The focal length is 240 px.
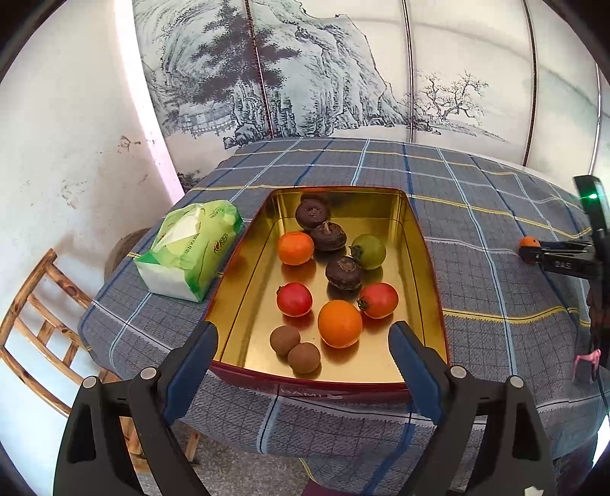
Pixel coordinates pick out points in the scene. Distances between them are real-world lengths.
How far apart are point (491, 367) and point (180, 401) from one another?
22.7cm

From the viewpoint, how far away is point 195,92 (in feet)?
2.10

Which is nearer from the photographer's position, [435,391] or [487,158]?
[435,391]

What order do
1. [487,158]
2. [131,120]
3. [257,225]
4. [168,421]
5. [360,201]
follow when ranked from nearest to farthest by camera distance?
1. [168,421]
2. [257,225]
3. [360,201]
4. [487,158]
5. [131,120]

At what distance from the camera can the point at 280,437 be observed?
13.5 centimetres

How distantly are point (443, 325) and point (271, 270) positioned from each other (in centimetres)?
18.4

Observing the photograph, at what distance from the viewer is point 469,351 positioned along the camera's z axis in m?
0.16

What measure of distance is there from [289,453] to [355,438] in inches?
1.90

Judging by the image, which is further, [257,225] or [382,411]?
[257,225]

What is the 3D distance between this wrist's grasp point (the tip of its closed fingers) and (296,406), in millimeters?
80

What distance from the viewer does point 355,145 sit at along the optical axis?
22.16 inches

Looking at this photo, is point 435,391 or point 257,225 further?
point 257,225

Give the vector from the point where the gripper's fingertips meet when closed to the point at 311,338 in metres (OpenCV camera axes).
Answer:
(0.008, 0.034, 0.065)

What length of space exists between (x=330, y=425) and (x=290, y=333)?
80 mm

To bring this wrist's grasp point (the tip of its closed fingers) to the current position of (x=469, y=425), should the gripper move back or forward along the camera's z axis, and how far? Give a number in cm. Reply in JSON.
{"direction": "back", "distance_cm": 9.0}

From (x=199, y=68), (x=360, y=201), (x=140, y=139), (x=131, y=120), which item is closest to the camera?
(x=360, y=201)

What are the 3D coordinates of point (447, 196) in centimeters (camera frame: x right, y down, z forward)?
(24.9, -10.7, 34.0)

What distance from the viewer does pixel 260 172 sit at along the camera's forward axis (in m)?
0.49

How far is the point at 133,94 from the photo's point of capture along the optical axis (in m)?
0.61

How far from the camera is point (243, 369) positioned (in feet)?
0.43

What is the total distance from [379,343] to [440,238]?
0.17 meters

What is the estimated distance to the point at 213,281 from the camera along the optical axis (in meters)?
0.26

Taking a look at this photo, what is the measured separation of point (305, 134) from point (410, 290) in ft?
2.31

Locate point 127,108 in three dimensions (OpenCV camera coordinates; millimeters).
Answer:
(-732, -623, 615)

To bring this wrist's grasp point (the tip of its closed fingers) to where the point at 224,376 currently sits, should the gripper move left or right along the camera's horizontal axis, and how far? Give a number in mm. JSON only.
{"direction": "left", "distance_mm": 56}

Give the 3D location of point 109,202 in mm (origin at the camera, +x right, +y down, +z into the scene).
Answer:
(-751, -219, 658)

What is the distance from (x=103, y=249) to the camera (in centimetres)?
65.6
